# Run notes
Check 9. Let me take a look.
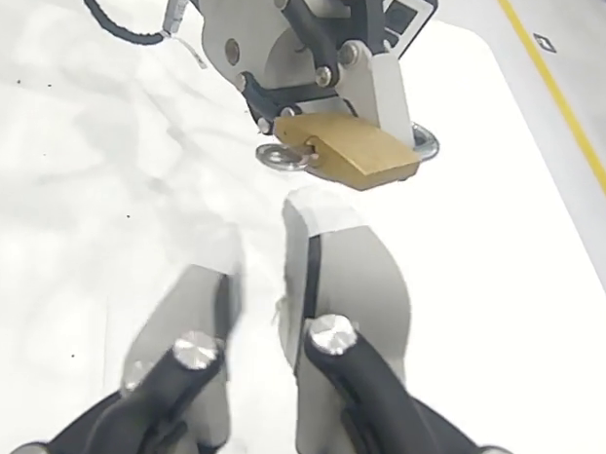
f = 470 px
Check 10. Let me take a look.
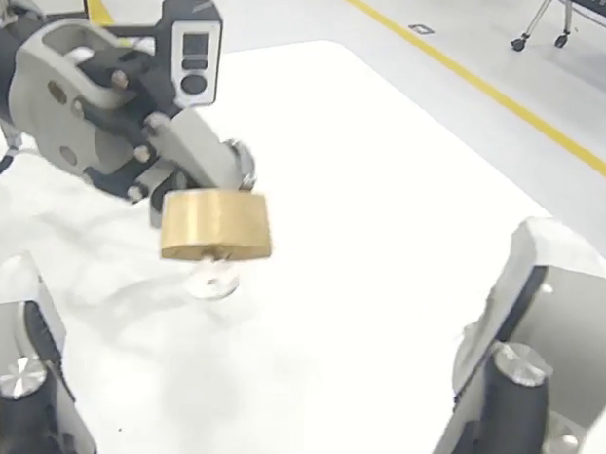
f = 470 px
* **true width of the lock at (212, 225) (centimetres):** 3.1
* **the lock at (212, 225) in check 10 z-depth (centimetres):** 19.7
